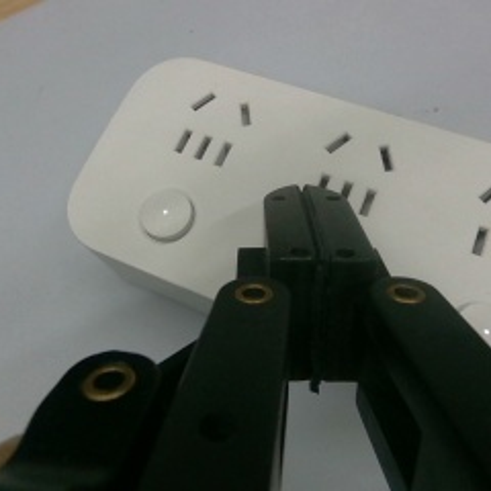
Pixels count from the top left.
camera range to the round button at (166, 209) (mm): 124
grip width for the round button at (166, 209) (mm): 15
